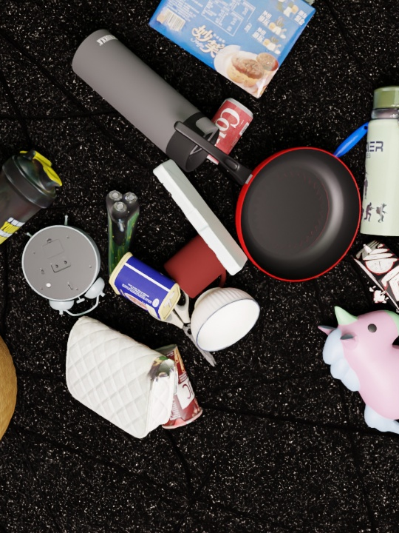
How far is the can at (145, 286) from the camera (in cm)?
107.2
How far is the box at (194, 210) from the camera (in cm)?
105.6
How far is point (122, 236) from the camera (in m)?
1.072
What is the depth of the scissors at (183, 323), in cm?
114.2
